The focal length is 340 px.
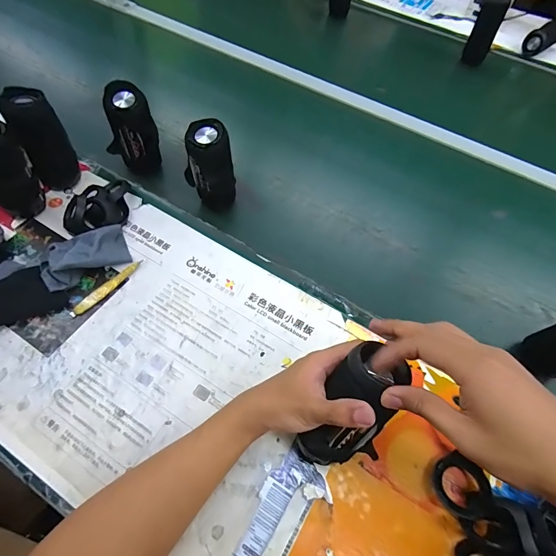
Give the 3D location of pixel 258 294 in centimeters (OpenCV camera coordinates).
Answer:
(-2.9, 2.5, 51.8)

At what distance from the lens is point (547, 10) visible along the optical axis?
4.110ft

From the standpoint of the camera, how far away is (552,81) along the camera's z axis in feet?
3.434

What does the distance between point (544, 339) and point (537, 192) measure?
1.236ft

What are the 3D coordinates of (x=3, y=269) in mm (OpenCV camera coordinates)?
(-405, -12, 506)

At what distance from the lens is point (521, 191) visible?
693 millimetres

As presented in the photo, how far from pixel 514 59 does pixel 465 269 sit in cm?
90.8

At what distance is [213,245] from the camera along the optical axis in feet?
1.829

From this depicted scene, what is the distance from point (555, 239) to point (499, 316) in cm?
21.7

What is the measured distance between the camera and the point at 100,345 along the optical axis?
1.511 ft

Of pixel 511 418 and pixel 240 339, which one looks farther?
pixel 240 339

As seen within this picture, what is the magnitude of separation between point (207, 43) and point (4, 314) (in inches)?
32.29

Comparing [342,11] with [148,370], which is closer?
[148,370]

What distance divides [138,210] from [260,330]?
29.9cm

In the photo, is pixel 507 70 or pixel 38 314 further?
pixel 507 70

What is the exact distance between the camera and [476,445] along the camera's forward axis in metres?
0.239

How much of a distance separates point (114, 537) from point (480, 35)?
1329mm

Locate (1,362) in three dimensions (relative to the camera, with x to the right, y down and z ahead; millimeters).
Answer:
(-354, 108, 438)

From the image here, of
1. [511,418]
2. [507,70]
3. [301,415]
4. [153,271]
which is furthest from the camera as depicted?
[507,70]

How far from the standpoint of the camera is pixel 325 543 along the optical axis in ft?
1.188

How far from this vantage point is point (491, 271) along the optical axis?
0.602 meters

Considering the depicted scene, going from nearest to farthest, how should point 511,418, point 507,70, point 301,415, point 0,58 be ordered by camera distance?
point 511,418
point 301,415
point 0,58
point 507,70

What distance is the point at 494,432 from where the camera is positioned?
232 mm
